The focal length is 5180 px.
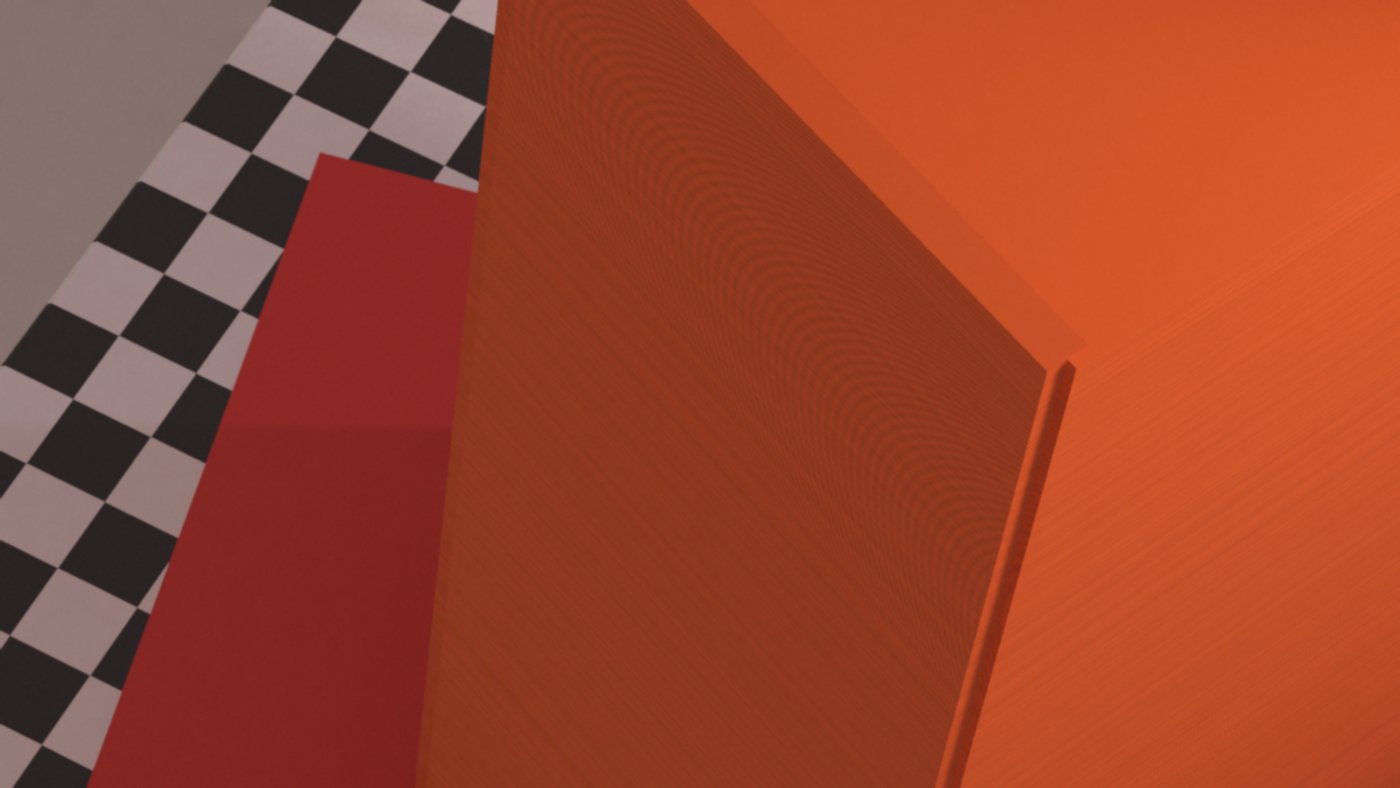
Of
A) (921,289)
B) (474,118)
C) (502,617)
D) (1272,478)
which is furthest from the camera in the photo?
(474,118)

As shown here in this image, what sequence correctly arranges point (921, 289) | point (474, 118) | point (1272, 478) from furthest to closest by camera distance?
1. point (474, 118)
2. point (1272, 478)
3. point (921, 289)

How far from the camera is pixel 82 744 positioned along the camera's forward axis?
6.106 ft

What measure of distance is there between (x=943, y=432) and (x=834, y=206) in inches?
2.65

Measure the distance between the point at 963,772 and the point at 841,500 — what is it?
95mm

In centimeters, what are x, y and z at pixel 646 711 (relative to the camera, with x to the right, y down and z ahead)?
(-1.7, 9.9, 161.4)

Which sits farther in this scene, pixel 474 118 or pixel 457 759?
pixel 474 118

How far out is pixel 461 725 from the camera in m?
1.746

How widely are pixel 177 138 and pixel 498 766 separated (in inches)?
15.11

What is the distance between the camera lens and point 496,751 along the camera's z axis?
173.2cm

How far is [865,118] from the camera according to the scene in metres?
1.343

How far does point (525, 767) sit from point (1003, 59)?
1.439 ft

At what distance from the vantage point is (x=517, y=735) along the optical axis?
1.710 metres

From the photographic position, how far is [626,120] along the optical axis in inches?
55.99

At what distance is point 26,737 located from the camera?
186.0 cm

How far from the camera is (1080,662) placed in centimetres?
147.1

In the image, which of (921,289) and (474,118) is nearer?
(921,289)

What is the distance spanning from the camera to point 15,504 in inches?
75.41

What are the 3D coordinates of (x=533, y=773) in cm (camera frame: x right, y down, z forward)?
(-5.5, 12.6, 171.5)

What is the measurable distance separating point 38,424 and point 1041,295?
0.704 meters

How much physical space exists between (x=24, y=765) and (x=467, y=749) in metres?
0.193

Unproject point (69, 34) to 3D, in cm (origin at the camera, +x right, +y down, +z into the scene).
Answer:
(-35.8, -20.4, 294.0)
